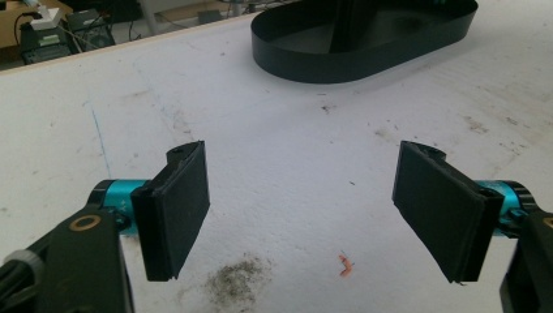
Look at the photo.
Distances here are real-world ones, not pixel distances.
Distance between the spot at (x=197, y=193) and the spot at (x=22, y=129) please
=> 0.236 m.
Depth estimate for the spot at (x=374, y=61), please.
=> 0.270 m.
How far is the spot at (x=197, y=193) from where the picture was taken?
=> 0.095 m.
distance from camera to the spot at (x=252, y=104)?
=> 0.249 m.
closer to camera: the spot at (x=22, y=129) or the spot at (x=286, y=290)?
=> The spot at (x=286, y=290).
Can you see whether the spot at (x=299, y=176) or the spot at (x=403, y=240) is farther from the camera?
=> The spot at (x=299, y=176).
